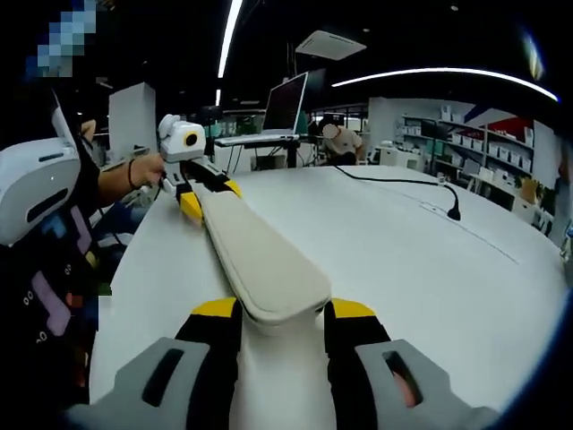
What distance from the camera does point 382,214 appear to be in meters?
0.32

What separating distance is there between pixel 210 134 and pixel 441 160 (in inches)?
209.27

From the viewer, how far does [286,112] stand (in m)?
0.64

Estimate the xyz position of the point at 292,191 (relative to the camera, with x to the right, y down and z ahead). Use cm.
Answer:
(1.9, -5.6, 43.3)

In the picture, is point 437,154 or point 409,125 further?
point 409,125

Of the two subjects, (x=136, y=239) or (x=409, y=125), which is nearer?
(x=136, y=239)

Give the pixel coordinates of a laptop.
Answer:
[288, 103]

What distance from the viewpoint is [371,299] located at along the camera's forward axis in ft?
0.48

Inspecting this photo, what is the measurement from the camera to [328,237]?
0.810 feet

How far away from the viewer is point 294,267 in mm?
127

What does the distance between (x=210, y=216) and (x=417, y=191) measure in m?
0.58

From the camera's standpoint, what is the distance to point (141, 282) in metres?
0.15

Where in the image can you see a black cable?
[407,182]

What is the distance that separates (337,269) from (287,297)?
0.340 ft

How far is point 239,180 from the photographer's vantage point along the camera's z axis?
0.53 meters

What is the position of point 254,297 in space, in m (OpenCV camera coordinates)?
(-0.017, 0.048, 0.102)

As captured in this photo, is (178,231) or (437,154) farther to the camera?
(437,154)

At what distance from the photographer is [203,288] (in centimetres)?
15.9

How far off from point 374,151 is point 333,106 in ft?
10.76
